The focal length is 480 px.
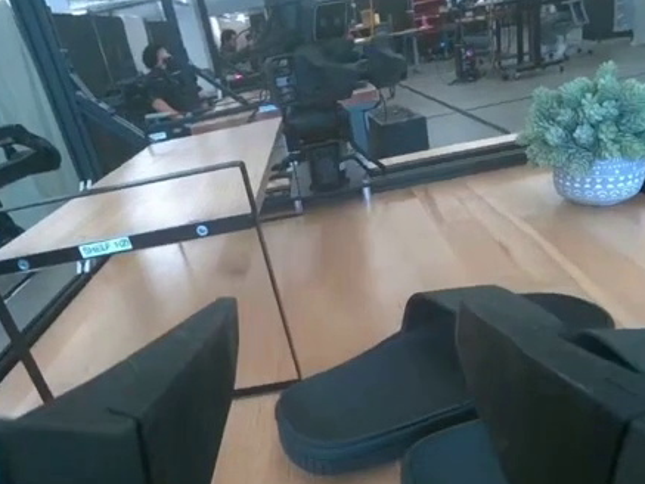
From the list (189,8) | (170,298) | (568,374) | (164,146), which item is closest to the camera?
(568,374)

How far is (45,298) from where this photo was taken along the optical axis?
57.8cm

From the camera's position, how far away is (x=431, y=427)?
28.2cm

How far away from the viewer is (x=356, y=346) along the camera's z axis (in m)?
0.406

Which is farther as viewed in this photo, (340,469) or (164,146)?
(164,146)

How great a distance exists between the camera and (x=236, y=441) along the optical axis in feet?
1.076

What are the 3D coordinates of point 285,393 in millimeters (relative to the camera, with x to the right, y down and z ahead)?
(-25, 100, 319)

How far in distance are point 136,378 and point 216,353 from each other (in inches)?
0.72

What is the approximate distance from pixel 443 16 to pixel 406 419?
4.455 m

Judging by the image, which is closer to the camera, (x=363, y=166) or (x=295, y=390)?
(x=295, y=390)

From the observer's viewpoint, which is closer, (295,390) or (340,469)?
(340,469)

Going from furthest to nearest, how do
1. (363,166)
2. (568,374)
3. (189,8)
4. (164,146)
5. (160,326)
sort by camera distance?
(189,8) → (363,166) → (164,146) → (160,326) → (568,374)

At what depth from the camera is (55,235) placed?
362 millimetres

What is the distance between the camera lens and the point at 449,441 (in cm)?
26.1

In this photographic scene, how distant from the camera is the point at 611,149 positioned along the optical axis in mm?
504

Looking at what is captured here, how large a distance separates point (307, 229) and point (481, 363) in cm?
58.2

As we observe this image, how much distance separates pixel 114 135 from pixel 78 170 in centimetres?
7.3

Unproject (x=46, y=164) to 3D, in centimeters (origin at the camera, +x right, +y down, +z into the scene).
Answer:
(-54.9, -15.4, 94.0)

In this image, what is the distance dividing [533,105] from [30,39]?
658 mm

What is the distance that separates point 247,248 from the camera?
0.655 m

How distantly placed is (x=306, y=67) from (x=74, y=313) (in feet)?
1.325

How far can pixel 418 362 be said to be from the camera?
32.5 cm

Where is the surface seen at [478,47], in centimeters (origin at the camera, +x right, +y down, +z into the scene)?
(135.2, -168.1, 421.4)
